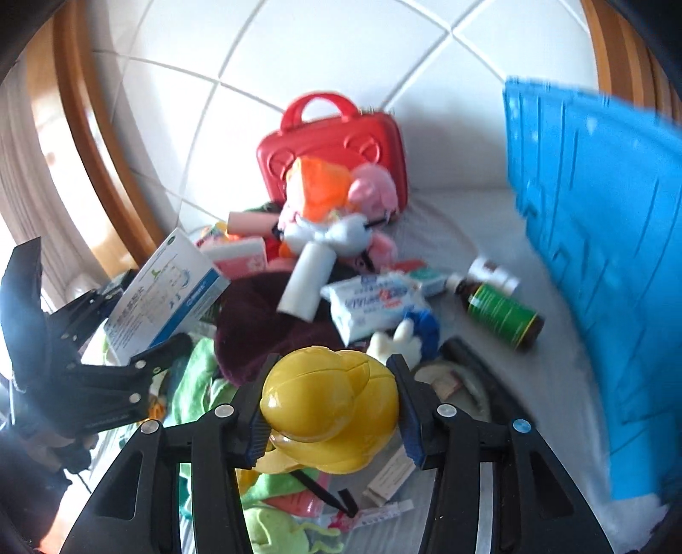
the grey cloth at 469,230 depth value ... 46.8 centimeters
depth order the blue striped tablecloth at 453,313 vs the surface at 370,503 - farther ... not found
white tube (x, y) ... 305,281
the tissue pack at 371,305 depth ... 29.0 centimeters
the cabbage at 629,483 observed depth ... can't see any cabbage
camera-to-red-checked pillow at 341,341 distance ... no red-checked pillow visible
